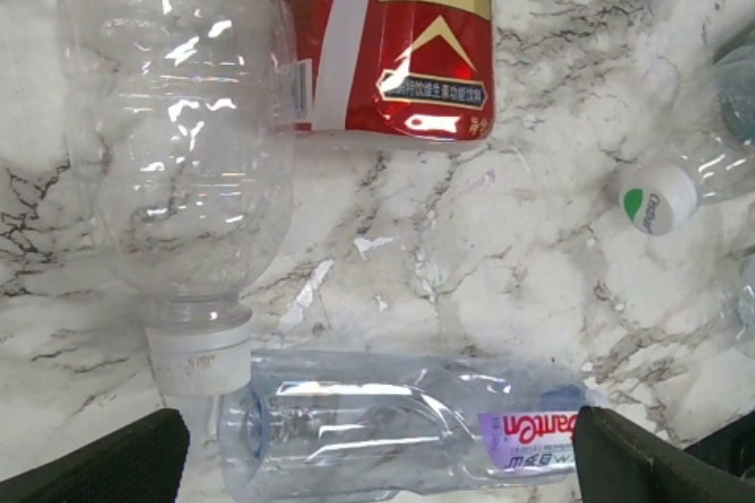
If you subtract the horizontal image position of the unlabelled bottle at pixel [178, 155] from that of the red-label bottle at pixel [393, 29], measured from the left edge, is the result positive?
Yes

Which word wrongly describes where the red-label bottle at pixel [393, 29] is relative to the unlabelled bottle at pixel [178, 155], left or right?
Left

